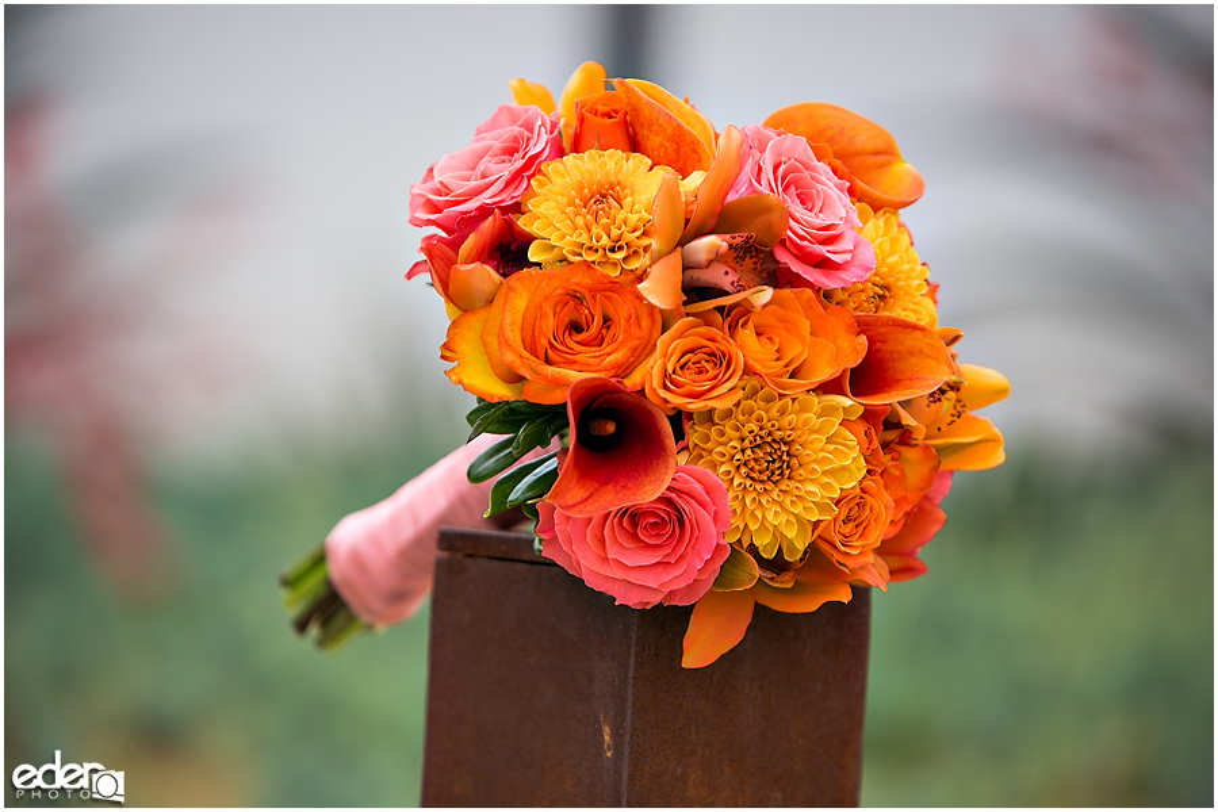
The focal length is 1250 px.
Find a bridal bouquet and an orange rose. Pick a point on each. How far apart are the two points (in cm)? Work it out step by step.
Bridal bouquet: pixel (675, 360), depth ≈ 44.1 cm
Orange rose: pixel (554, 336), depth ≈ 44.9 cm
Offset across the image ≈ 4.4 cm
Depth offset = 44.9 − 44.1 = 0.8 cm
Distance = √(offset across the image² + depth offset²) = √(4.4² + 0.8²) = 4.5 cm
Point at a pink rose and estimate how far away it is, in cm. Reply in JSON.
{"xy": [647, 543], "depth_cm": 44.5}
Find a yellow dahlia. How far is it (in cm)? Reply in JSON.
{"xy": [778, 463], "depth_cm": 45.2}
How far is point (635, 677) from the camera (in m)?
0.494
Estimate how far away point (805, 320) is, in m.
0.455
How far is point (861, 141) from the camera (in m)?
0.524
